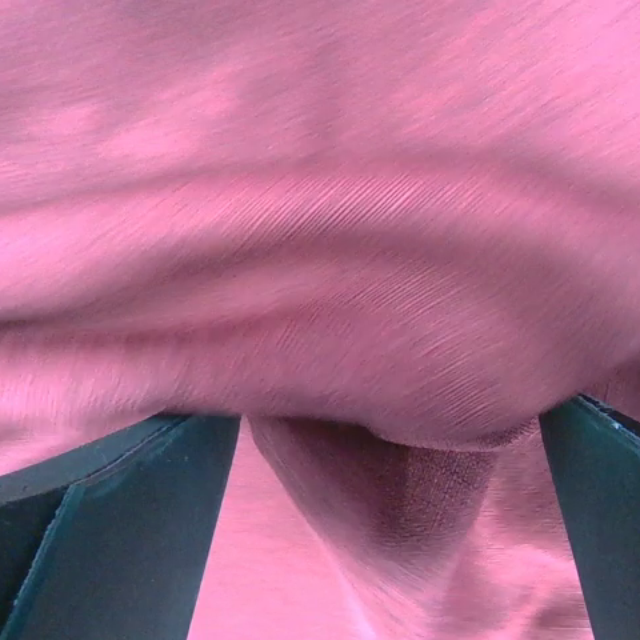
In the direction the gripper is pointing, how far off is the cloth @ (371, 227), in inches?
0.5 inches
